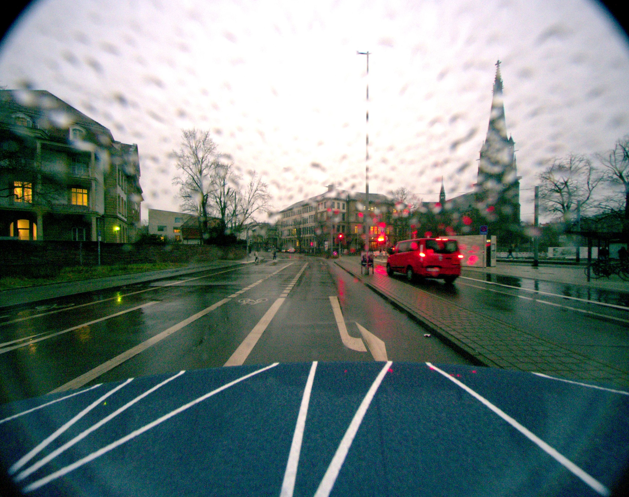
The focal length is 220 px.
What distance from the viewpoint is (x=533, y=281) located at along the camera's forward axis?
11470 millimetres

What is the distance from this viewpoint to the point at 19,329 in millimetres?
5105

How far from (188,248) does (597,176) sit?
64.5 meters

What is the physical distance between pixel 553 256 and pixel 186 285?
47670 millimetres

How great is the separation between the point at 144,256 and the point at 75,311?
68.8 ft

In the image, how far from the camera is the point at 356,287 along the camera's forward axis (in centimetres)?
947

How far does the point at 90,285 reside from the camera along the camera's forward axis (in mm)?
10514

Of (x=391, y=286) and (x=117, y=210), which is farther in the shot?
(x=117, y=210)

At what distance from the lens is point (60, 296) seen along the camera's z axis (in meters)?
8.29

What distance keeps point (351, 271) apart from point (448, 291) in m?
7.03

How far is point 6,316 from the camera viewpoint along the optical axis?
6.28 meters

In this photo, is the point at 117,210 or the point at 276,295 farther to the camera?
the point at 117,210

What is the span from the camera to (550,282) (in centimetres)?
1118

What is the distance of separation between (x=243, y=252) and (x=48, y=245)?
22986 mm

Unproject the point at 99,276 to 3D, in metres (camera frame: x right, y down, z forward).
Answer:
(-12.61, 1.48, 12.91)

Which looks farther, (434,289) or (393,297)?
(434,289)

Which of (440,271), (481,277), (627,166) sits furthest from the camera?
(627,166)

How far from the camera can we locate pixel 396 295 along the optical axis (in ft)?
23.8

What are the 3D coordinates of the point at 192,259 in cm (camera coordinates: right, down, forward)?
(-1594, 112, 2854)

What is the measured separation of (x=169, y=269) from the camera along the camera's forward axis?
17.7 meters

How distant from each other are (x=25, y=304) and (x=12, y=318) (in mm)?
1239

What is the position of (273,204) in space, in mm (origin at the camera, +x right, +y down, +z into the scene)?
(-6928, -7699, 36540)

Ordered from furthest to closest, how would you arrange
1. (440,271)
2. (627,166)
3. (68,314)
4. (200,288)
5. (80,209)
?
(627,166) > (80,209) > (200,288) > (440,271) > (68,314)
